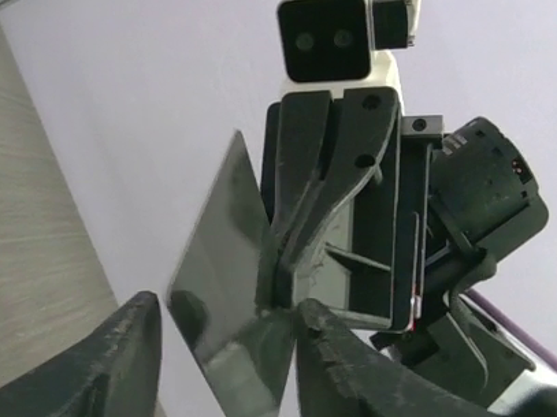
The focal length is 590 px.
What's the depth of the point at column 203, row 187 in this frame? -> 73.9 centimeters
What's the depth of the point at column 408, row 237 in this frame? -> 24.7 centimeters
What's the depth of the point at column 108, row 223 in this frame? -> 74.4 centimeters
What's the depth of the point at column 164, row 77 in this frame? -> 74.4 centimeters
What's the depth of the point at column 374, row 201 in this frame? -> 24.7 centimeters
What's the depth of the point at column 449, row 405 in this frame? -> 7.9 centimeters
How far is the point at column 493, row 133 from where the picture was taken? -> 32.2 centimeters
